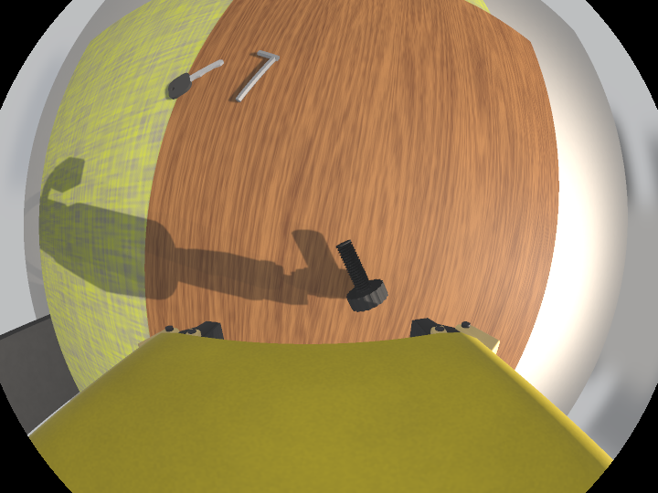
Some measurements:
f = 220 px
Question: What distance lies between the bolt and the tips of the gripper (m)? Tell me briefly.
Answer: Around 0.041m, I'd say.

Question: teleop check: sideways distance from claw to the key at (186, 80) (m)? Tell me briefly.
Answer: 0.109m to the left or so.

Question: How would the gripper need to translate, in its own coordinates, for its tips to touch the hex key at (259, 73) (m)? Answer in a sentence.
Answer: Move 0.043m to the left, 0.170m up and 0.034m forward.

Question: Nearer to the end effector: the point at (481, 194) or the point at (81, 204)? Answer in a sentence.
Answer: The answer is the point at (481, 194).

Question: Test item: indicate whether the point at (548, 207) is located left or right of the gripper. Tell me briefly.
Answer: Should be right.

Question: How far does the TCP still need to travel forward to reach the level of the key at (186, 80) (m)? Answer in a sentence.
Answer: It's 0.036m.

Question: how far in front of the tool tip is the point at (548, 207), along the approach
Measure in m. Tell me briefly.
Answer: 0.039m ahead.

